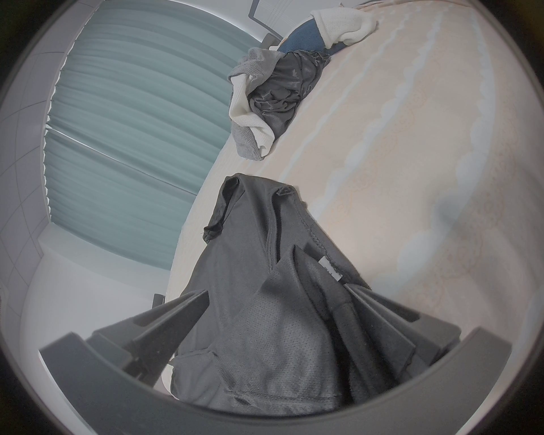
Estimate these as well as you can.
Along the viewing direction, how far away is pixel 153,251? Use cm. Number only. 182.9
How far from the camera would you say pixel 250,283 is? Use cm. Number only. 14.5
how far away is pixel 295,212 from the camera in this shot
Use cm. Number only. 13.6
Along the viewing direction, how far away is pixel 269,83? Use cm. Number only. 20.6
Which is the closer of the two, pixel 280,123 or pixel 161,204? pixel 280,123
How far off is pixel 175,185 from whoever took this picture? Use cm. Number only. 144.2
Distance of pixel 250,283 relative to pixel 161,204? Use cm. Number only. 190.4
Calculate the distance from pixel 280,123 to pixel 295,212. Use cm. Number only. 17.3
